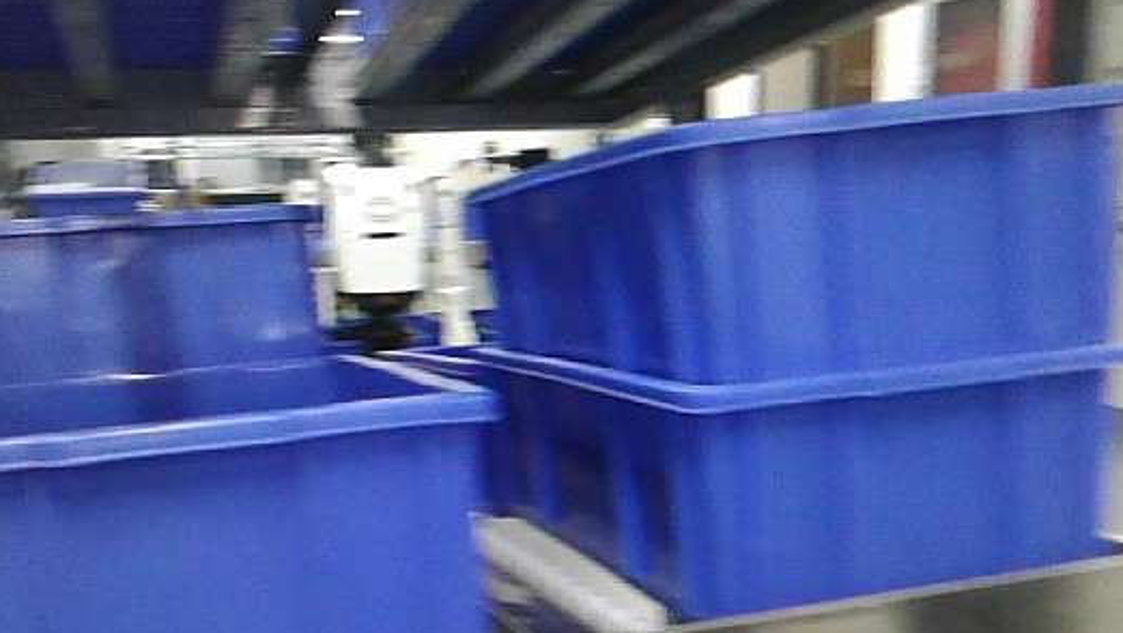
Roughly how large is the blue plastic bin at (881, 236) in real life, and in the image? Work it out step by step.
True span ≈ 52.2 cm
Edge pixels: (496, 276), (1113, 212)
Span in the image = √((1113 - 496)² + (276 - 212)²) = 620 px
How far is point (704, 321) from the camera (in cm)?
67.5
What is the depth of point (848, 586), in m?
0.717
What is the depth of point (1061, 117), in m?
0.687
